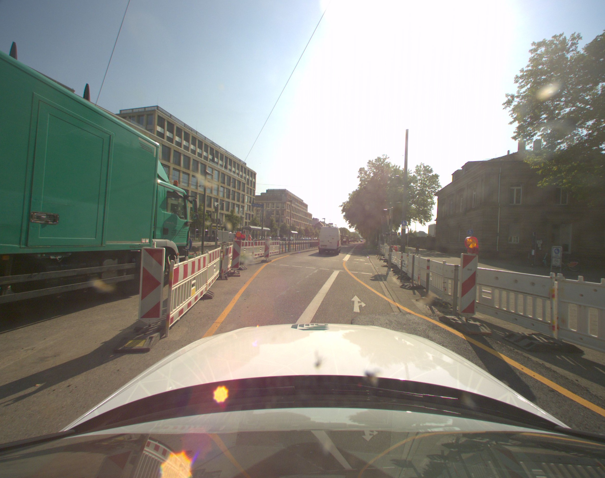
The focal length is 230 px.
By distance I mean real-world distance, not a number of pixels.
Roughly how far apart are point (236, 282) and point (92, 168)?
14.8 feet

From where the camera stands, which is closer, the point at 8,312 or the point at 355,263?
the point at 8,312

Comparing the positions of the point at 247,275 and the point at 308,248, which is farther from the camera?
the point at 308,248

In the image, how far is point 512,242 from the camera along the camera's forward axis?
22771mm

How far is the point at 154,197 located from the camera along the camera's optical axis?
5400mm

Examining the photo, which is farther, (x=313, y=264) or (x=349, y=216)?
(x=349, y=216)

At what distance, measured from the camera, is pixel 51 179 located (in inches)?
133

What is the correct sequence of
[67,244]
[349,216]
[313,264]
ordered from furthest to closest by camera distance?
1. [349,216]
2. [313,264]
3. [67,244]

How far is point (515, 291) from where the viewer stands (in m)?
4.06

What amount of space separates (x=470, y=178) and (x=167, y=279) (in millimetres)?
32585

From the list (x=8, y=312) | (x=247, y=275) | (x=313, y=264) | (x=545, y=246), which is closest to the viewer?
(x=8, y=312)

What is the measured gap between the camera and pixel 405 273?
9.98 m

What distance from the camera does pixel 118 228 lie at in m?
4.52

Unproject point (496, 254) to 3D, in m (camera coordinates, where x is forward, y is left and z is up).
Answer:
(22.75, -19.07, -1.66)

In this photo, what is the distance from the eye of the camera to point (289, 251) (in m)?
20.4

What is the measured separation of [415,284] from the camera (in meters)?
7.55

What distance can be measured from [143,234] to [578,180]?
24.8 meters

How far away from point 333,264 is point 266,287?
7272 mm

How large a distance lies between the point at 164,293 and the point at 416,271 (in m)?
7.65

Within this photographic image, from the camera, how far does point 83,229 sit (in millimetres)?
3886

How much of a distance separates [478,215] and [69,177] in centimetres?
3046

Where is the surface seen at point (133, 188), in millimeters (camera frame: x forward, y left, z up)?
(4787, 3663, 1025)

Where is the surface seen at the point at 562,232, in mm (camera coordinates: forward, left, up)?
(22556, -25510, 498)
